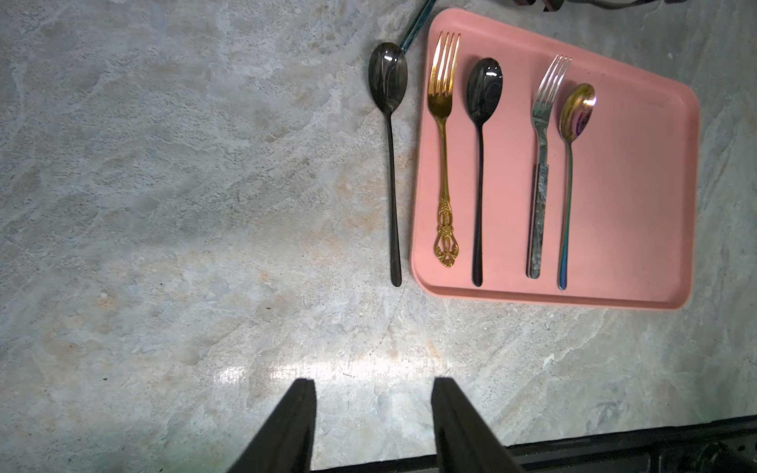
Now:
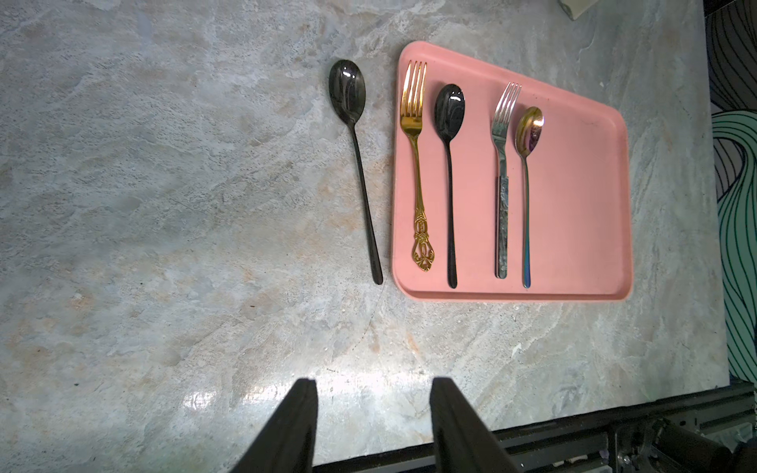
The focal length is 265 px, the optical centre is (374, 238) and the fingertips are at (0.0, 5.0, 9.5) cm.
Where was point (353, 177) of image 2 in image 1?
[373, 173]
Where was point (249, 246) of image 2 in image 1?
[265, 247]
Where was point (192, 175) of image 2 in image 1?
[207, 175]
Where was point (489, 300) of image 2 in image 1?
[518, 301]
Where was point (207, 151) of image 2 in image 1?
[222, 148]
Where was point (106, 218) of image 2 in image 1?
[127, 219]
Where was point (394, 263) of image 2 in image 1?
[413, 256]
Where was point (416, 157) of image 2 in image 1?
[443, 142]
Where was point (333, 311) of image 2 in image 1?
[350, 315]
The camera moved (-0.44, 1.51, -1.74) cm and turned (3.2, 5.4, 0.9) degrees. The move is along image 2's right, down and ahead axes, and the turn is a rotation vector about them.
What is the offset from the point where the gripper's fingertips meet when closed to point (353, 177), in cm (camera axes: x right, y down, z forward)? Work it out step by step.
Match in image 1: (373, 173)
Lens distortion: small
Corrected for the turn = (373, 173) rotated by (-3.2, -5.4, -0.9) degrees = (347, 188)
Parallax in y = 188 - 177 = 11 px
Pixels from centre = 188 - 238 = -50 px
Depth = (focal length × move down - pixels from centre × move ahead) / parallax = (265 × 1.51 - (-50) × (-1.74)) / 11 = (400.15 - 87) / 11 = 313.15 / 11 = 28.5 cm
Right of the camera ≈ -2.3 cm
Down from the camera ≈ -6.1 cm
From the fingertips = (right, down, depth) - fingertips = (-2.3, -6.1, 28.5) - (0.0, 5.0, 9.5) = (-2.3, -11.1, 19.0) cm
Between the fingers? no
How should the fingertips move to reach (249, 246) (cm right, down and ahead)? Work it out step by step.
Match in image 1: (265, 247)
Lens distortion: small
Corrected for the turn = (265, 247) rotated by (-3.2, -5.4, -0.9) degrees = (234, 265)
Parallax in y = 265 - 246 = 19 px
Pixels from centre = 265 - 238 = 27 px
Depth = (focal length × move down - pixels from centre × move ahead) / parallax = (265 × 1.51 - 27 × (-1.74)) / 19 = (400.15 - (-46.98)) / 19 = 447.13 / 19 = 23.5 cm
Right of the camera = (x - centre x) × depth / focal length = (249 - 374) × 23.5 / 265 = -11.1 cm
Down from the camera = (y - centre y) × depth / focal length = (246 - 238) × 23.5 / 265 = 0.7 cm
From the fingertips = (right, down, depth) - fingertips = (-11.1, 0.7, 23.5) - (0.0, 5.0, 9.5) = (-11.1, -4.3, 14.0) cm
Between the fingers? no
